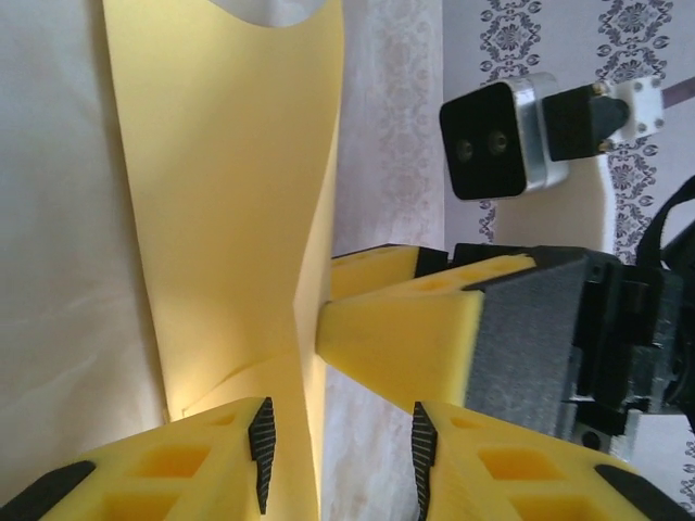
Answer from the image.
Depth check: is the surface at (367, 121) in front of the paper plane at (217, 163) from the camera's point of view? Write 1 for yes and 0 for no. 0
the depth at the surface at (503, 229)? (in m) 0.176 m.
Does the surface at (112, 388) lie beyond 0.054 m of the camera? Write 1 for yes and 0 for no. 1
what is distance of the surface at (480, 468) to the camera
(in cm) 6.3 cm.
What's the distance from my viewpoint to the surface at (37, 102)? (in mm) 76 mm.
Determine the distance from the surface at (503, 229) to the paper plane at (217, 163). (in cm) 11.7 cm.
